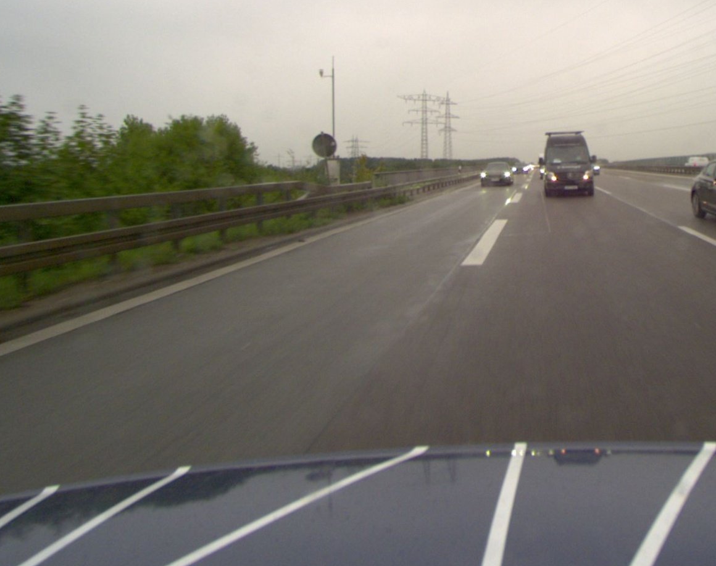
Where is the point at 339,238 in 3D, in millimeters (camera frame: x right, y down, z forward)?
(-279, -980, 13041)

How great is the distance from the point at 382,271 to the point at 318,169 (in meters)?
15.5

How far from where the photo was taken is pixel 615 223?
12.4 meters

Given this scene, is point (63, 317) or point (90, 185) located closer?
point (63, 317)

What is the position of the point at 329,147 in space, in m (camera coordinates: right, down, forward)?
(-0.74, -4.10, 17.63)

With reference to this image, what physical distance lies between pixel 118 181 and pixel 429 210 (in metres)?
8.65

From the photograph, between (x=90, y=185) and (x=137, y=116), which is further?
(x=137, y=116)

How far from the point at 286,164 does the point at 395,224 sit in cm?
925

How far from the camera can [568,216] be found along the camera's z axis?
1452 centimetres

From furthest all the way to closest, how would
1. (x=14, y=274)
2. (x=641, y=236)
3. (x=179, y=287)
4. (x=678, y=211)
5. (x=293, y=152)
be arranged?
(x=293, y=152) → (x=678, y=211) → (x=641, y=236) → (x=179, y=287) → (x=14, y=274)

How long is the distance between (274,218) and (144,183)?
448 centimetres

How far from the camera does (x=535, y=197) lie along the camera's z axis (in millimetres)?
22486

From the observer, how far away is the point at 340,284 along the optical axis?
8.25 metres

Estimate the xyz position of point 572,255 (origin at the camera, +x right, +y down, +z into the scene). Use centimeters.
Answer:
(355, -36, 891)

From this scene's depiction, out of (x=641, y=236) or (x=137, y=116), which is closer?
(x=641, y=236)

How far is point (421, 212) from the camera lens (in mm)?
18401

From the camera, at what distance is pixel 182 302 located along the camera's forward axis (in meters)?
8.12

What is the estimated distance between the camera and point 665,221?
12030mm

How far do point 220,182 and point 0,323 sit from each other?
36.4ft

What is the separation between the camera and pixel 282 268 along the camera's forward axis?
387 inches

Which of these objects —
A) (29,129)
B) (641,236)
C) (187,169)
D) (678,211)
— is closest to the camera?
(641,236)

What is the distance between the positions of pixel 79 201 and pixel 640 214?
13521 millimetres

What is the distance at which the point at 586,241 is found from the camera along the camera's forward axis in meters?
10.1
